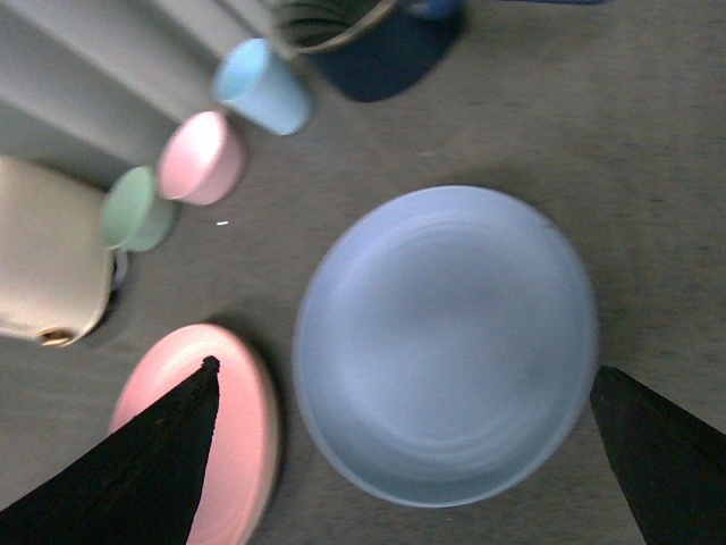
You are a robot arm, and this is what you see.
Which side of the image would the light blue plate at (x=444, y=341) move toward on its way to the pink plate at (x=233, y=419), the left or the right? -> left
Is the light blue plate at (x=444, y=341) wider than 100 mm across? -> yep
